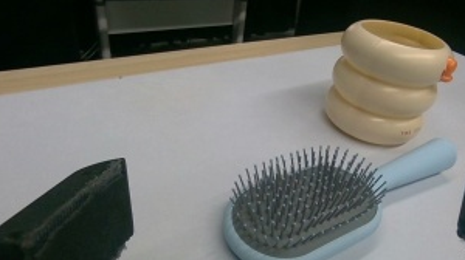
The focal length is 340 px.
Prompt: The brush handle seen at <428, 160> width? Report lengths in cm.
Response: 2.5

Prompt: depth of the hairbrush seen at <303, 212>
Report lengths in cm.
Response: 20.8

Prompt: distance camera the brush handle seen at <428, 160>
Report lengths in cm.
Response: 29.2

